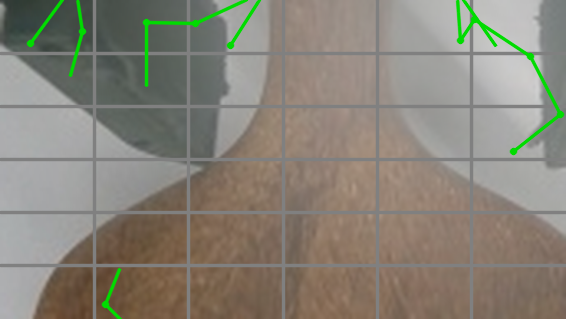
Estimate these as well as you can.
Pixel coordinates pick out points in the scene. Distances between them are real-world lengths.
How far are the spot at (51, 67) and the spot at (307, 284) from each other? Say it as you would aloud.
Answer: four centimetres
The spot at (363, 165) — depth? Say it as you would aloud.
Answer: nine centimetres
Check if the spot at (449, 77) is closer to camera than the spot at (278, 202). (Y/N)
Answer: N
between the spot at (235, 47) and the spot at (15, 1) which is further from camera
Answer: the spot at (235, 47)
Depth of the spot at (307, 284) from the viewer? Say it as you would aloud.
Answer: nine centimetres
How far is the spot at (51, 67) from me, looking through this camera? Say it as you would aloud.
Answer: eight centimetres
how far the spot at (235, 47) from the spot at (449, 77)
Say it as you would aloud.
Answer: four centimetres
